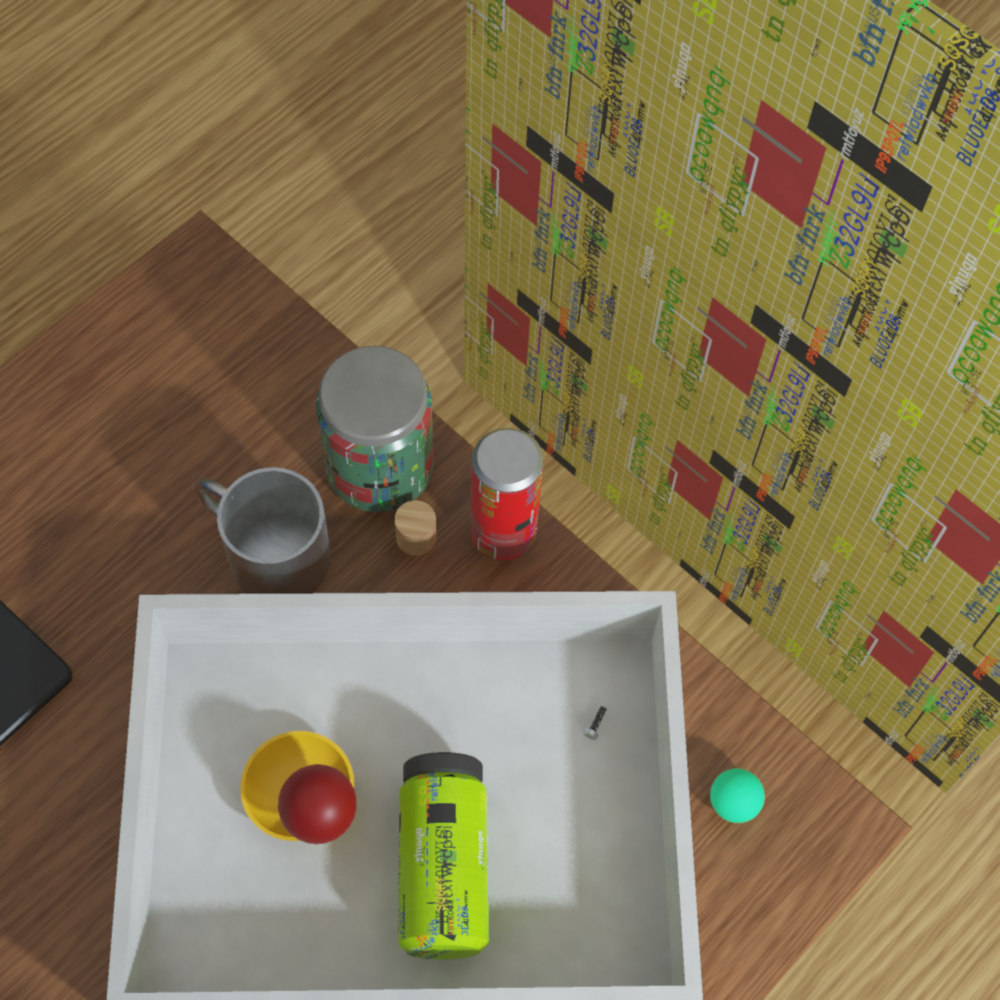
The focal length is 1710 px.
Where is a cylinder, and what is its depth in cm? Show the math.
Pixel: (415, 527)
Endpoints: (415, 501), (415, 554)
Size in pixels = 554 - 501 = 53 px
Physical size ≈ 4.3 cm
Distance = focal length · physical size / size in pixels = 1710 · 4.3 / 53 = 138.7 cm
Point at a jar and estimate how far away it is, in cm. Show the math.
Pixel: (443, 857)
Endpoints: (443, 752), (443, 958)
Size in pixels = 958 - 752 = 206 px
Physical size ≈ 14.4 cm
Distance = focal length · physical size / size in pixels = 1710 · 14.4 / 206 = 119.5 cm
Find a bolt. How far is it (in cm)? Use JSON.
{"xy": [595, 724], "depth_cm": 130.5}
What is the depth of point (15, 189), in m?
2.43
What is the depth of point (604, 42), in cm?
152.6
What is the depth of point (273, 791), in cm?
128.0
